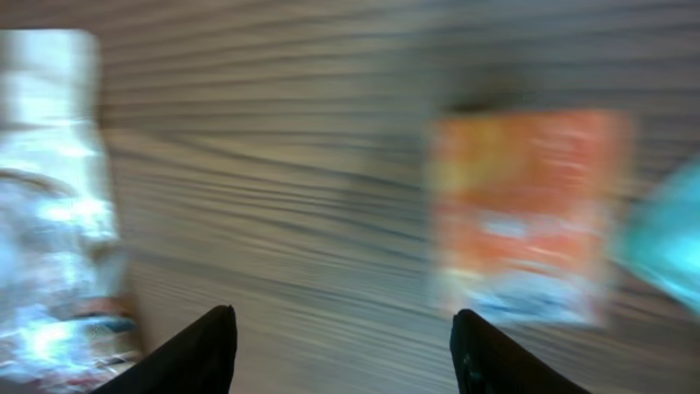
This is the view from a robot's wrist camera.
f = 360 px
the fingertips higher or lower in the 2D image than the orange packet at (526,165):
Lower.
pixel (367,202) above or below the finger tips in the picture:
Above.
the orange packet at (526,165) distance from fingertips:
7.3 cm.
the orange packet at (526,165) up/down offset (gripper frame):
Up by 3.4 cm.
